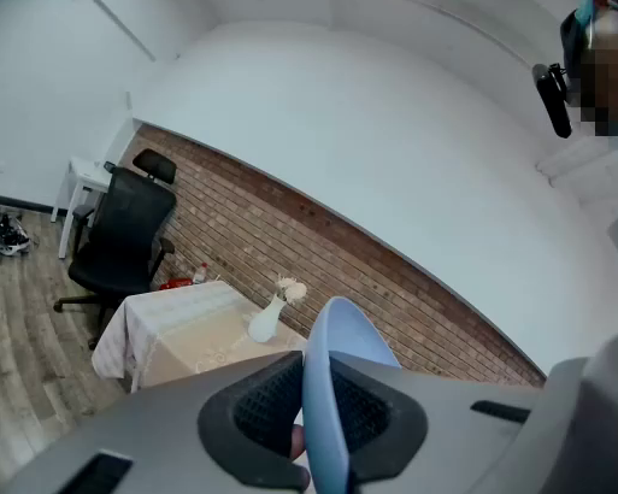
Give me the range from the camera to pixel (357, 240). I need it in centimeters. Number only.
112
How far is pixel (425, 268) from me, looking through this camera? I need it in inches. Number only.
37
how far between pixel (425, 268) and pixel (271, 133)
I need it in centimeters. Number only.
129
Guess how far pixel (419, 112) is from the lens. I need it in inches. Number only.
40
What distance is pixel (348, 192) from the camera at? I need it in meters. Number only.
1.02
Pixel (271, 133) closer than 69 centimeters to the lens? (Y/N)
N
